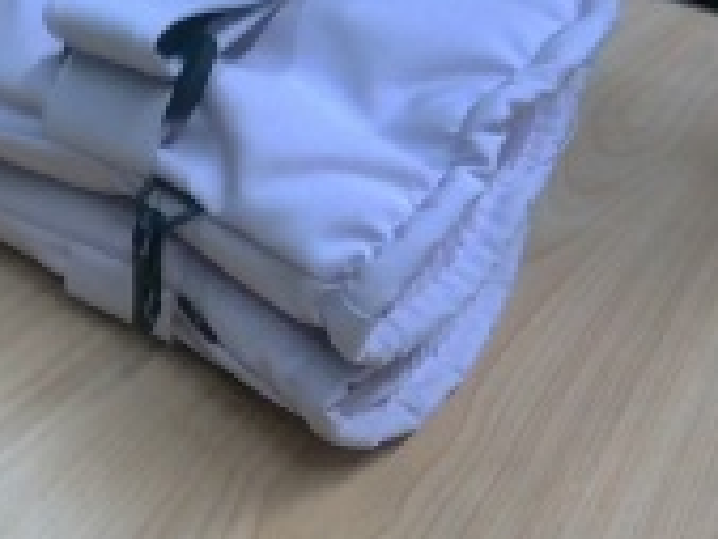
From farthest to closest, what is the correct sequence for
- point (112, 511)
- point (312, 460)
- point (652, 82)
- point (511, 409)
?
point (652, 82) > point (511, 409) > point (312, 460) > point (112, 511)

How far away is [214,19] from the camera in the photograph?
0.16 metres

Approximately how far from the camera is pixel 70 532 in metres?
0.15

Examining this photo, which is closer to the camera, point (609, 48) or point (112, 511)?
point (112, 511)

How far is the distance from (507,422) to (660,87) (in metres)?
0.20

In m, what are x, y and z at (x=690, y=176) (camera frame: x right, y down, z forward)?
(0.099, -0.028, 0.306)

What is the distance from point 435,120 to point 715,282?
0.417 feet

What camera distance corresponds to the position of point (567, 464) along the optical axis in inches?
7.65

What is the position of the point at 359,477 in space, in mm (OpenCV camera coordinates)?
(-1, 40, 180)

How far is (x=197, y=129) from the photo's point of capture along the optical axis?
0.16 meters

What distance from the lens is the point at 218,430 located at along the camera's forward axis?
181 millimetres

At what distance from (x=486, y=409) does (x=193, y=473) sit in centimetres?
6.7

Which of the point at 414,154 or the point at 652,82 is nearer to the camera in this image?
the point at 414,154

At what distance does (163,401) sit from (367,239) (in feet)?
0.20

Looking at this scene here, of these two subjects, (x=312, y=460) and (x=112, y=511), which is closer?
(x=112, y=511)

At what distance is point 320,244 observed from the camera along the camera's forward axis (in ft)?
0.49

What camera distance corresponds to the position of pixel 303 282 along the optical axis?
0.15 meters

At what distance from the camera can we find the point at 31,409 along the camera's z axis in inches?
6.86

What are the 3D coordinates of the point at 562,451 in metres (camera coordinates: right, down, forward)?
(0.040, 0.038, 0.197)

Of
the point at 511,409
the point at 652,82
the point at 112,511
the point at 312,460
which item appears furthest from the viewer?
the point at 652,82

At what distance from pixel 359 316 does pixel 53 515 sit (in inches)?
2.55

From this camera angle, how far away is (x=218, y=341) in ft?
0.58

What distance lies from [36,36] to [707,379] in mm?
167
